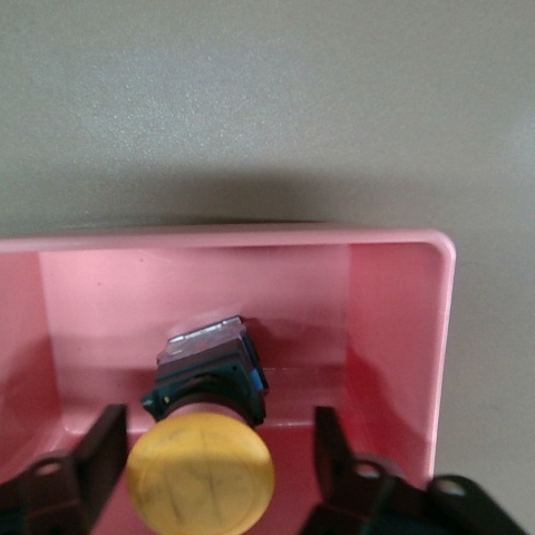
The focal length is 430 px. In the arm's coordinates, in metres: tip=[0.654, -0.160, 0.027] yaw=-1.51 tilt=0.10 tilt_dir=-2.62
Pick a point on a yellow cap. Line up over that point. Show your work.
Yellow cap: pixel (198, 470)
Going straight down, the gripper lands at: (224, 391)
Gap right in the image ≈ -0.005 m
Gap up in the image ≈ 0.021 m (measured in the arm's xy plane; from this camera angle, the point appears below the landing spot)
Image right, in the arm's axes = (cos(yaw), sin(yaw)) = (cos(-1.51), sin(-1.51)) = (0.061, -0.998)
Image up, in the arm's axes = (-sin(yaw), cos(yaw)) = (0.998, 0.061)
Move = gap right × image right + gap up × image up = -0.005 × (0.061, -0.998) + 0.021 × (0.998, 0.061) = (0.021, 0.006) m
Target = tip + move = (0.654, -0.160) + (0.021, 0.006) = (0.675, -0.154) m
Distance to move = √(0.021² + 0.006²) = 0.022 m
Lined up already (within 0.02 m)? 0.022 ≥ 0.02, so no
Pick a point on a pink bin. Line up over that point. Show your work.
Pink bin: pixel (20, 334)
Going straight down, the gripper lands at: (224, 391)
Gap right in the image ≈ -0.073 m
Gap up in the image ≈ 0.037 m
Image right, in the arm's axes = (cos(yaw), sin(yaw)) = (cos(-1.51), sin(-1.51)) = (0.061, -0.998)
Image up, in the arm's axes = (-sin(yaw), cos(yaw)) = (0.998, 0.061)
Move = gap right × image right + gap up × image up = -0.073 × (0.061, -0.998) + 0.037 × (0.998, 0.061) = (0.032, 0.075) m
Target = tip + move = (0.654, -0.160) + (0.032, 0.075) = (0.686, -0.085) m
Distance to move = √(0.032² + 0.075²) = 0.082 m
Lined up already (within 0.02 m)? 0.082 ≥ 0.02, so no
